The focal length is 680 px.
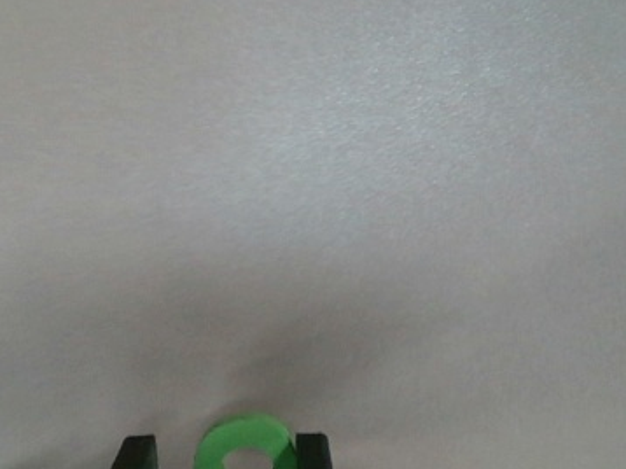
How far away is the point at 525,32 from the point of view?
0.596 ft

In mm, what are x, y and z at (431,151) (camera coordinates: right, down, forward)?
(31, -22, 181)

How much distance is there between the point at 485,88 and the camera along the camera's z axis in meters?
0.182

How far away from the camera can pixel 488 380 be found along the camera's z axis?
0.606ft

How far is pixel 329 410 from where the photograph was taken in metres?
0.182

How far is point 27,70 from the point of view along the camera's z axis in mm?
173

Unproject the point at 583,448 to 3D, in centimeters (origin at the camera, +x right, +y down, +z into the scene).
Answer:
(7.2, 5.8, 18.7)

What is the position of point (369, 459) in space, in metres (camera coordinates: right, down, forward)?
(0.015, 0.060, 0.183)

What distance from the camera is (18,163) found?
0.173m

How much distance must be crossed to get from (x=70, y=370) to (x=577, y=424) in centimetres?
13.7

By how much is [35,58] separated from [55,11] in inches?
0.53

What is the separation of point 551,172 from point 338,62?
6.4cm

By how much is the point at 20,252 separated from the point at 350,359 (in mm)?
92

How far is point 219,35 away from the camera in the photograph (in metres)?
0.176

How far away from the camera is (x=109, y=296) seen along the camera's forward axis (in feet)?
0.578

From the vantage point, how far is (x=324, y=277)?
0.180 meters

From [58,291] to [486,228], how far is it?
11.5 cm
